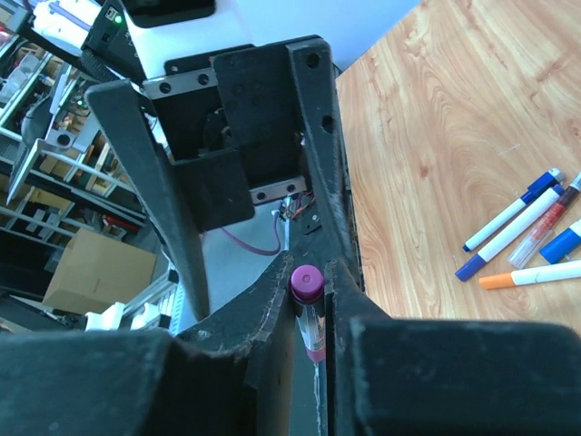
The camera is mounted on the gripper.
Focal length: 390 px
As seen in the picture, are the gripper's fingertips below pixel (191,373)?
No.
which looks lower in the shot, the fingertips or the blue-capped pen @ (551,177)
The fingertips.
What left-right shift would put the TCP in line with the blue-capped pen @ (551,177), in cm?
Right: 20.6 centimeters.
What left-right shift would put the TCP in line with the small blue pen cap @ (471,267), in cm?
Right: 14.3 centimeters.
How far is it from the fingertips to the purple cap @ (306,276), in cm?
Around 3.4 centimeters.
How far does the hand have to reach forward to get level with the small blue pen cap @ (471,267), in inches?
Around 4.7 inches.
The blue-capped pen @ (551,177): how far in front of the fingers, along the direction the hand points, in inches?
Around 6.6 inches.
